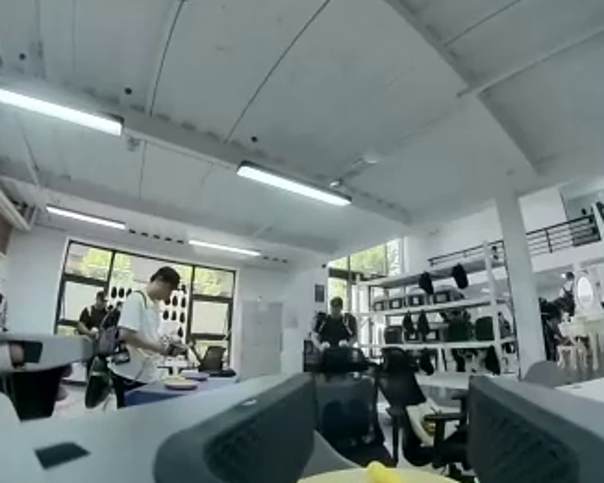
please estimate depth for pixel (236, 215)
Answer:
Roughly 434.6 cm from the viewpoint.
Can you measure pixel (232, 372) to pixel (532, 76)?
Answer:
Just about 550.1 cm.
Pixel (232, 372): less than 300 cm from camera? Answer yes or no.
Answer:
No
